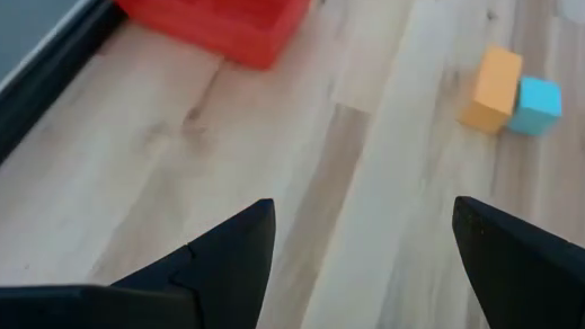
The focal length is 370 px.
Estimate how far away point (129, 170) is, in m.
0.251
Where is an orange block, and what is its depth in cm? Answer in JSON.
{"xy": [486, 114], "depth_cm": 27.0}
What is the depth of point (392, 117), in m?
0.287
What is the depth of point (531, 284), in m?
0.071
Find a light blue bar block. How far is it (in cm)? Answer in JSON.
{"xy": [538, 107], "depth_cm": 26.4}
